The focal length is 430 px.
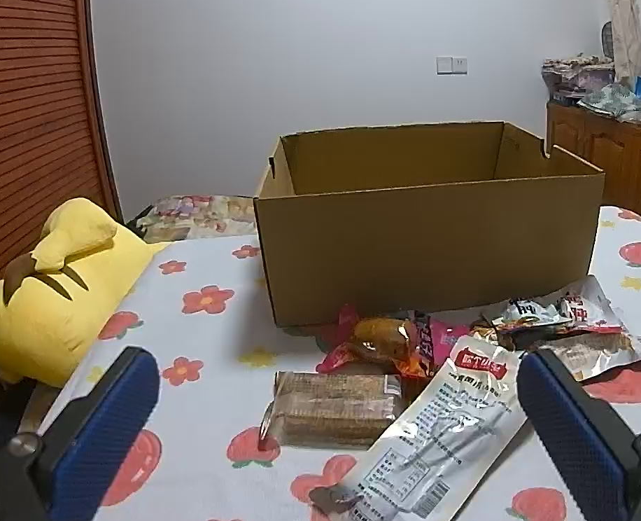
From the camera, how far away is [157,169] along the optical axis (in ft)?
7.276

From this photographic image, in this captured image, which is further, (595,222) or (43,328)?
(43,328)

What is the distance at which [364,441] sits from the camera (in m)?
0.258

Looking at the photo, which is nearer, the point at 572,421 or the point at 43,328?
the point at 572,421

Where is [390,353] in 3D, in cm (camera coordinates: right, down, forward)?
(5.0, 6.7, 30.2)

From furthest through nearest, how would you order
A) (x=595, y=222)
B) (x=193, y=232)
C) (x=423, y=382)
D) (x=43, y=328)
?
(x=193, y=232), (x=43, y=328), (x=595, y=222), (x=423, y=382)

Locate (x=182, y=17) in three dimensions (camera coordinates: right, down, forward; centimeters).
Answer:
(-72.0, -121.8, 185.3)

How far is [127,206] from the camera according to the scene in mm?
2306

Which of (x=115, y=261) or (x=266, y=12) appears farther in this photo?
(x=266, y=12)

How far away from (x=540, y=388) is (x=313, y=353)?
26.5cm

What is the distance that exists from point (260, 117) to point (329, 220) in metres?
1.946

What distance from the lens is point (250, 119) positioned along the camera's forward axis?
2.118 meters

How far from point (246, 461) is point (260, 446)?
1.5 cm

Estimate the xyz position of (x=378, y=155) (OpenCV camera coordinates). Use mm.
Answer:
(74, -135, 538)

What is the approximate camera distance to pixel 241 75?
6.588ft

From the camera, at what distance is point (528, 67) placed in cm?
199.7

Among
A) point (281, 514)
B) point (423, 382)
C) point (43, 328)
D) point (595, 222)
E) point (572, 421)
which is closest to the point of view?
point (572, 421)

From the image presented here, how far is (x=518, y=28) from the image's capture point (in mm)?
1898

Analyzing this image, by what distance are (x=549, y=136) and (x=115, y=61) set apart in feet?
8.053

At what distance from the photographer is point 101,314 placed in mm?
621

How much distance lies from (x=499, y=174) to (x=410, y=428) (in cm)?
40.6

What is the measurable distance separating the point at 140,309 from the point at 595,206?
0.457 m

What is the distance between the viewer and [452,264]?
351 millimetres
